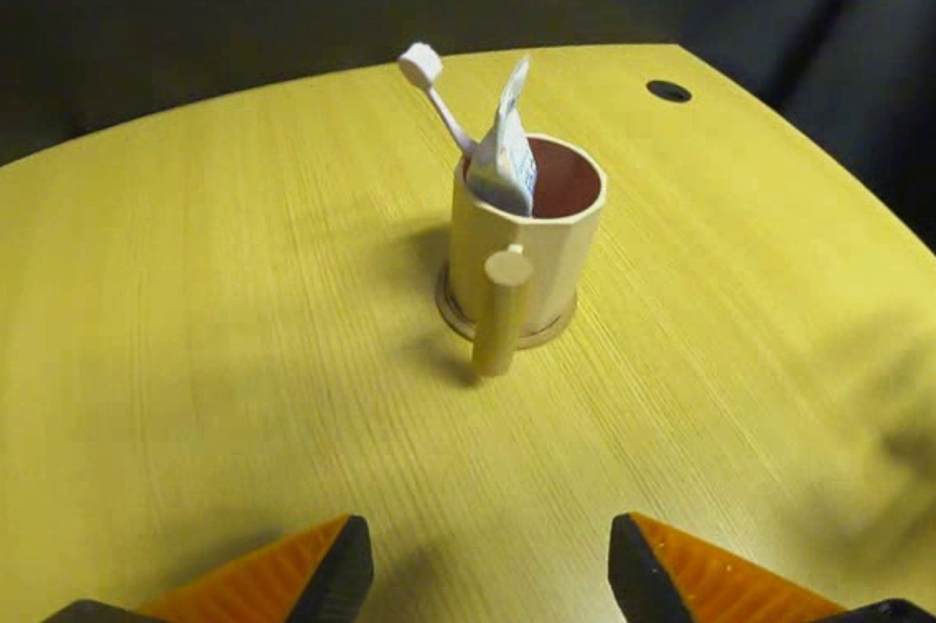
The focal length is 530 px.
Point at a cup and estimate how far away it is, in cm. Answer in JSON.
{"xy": [556, 231], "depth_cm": 24.4}
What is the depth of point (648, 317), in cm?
34.3
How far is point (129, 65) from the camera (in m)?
0.35
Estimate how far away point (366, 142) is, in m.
0.43
